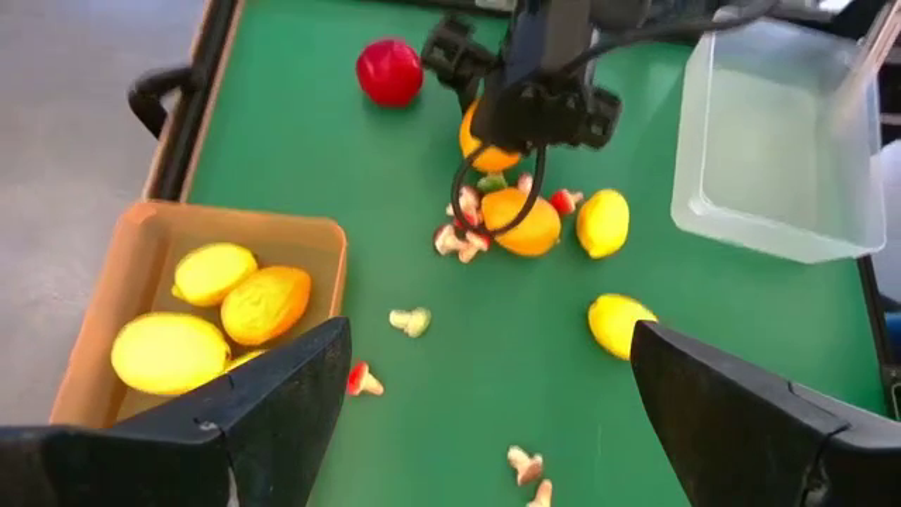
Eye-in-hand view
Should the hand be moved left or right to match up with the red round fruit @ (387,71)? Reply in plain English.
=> From the hand's current position, the red round fruit @ (387,71) is to the left.
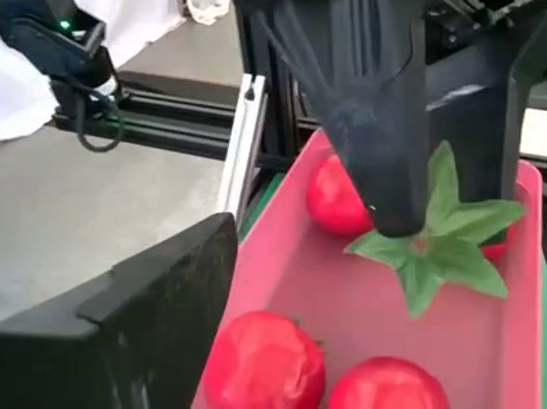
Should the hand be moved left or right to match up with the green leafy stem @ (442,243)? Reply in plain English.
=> From the hand's current position, the green leafy stem @ (442,243) is to the right.
